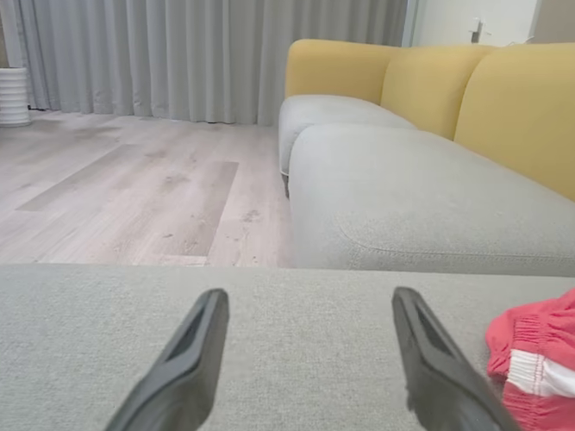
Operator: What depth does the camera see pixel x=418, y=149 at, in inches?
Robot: 46.0 inches
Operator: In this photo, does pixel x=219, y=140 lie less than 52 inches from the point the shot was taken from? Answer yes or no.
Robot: no
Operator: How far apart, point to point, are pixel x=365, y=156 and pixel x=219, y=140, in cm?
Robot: 198.3 centimeters
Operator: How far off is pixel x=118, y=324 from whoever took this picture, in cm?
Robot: 32.1 centimeters
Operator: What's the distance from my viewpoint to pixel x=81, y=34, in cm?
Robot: 336.2 centimeters
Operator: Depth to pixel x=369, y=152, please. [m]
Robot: 1.100 meters
